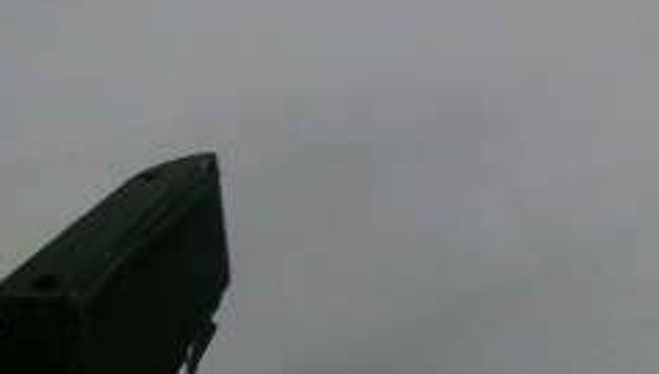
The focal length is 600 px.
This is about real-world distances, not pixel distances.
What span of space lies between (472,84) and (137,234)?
0.14 m

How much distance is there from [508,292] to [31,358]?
11.0cm

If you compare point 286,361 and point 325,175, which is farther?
point 325,175

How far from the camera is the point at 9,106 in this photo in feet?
0.66

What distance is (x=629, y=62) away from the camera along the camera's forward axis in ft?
0.61

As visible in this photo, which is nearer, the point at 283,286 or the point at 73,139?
the point at 283,286

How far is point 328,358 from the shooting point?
0.14 m

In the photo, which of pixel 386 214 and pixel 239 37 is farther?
pixel 239 37

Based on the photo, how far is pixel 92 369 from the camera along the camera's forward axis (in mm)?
67

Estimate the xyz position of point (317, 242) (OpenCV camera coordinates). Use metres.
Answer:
(-0.003, 0.014, 0.162)

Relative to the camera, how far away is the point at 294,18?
21.4 cm

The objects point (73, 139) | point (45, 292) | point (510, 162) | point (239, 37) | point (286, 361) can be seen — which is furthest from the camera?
point (239, 37)

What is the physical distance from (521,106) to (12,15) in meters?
0.18

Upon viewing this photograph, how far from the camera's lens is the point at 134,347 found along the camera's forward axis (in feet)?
0.24

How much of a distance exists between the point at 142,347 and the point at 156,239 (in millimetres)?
12

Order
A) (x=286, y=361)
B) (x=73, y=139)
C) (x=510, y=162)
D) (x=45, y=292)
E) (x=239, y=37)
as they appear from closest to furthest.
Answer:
(x=45, y=292)
(x=286, y=361)
(x=510, y=162)
(x=73, y=139)
(x=239, y=37)

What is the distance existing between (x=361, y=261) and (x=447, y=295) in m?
0.02

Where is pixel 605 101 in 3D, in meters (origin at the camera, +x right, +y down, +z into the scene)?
(0.088, -0.027, 0.179)

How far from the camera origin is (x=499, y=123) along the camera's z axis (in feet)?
0.58

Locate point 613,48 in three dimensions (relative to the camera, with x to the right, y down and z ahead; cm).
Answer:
(9.8, -4.8, 19.2)

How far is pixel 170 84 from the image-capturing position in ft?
0.66

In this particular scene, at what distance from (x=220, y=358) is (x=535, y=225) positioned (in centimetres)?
8.5

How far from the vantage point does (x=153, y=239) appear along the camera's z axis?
0.08m
